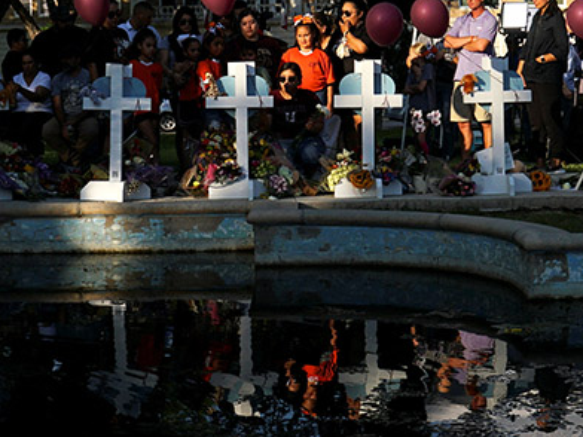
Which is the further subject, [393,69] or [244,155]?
[393,69]

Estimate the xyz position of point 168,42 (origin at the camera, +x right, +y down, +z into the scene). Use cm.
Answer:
(-136, -196, 1482)

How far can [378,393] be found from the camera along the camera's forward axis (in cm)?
704

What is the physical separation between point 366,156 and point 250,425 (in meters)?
6.59

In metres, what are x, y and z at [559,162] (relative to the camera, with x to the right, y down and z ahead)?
(2.93, -0.61, 14.54)

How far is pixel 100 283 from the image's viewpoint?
1088 centimetres

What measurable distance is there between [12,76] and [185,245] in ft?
9.31

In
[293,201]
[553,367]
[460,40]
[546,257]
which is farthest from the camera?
[460,40]

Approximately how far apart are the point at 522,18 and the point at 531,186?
9385 millimetres

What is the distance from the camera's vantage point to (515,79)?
1316 cm

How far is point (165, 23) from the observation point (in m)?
78.5

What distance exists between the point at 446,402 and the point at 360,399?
1.45ft

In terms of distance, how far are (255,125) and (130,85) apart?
1663 millimetres

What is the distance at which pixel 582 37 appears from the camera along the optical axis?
17379mm

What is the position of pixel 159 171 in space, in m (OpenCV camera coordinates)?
(-1.27, -0.45, 12.96)

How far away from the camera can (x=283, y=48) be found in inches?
578

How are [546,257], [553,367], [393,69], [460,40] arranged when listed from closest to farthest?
[553,367]
[546,257]
[460,40]
[393,69]

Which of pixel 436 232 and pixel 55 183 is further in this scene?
pixel 55 183

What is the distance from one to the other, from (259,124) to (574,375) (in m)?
6.68

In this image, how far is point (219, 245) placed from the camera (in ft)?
39.8

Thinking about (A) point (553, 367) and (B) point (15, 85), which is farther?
(B) point (15, 85)

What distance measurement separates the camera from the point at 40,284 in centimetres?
1087

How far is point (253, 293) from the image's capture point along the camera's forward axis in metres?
10.2
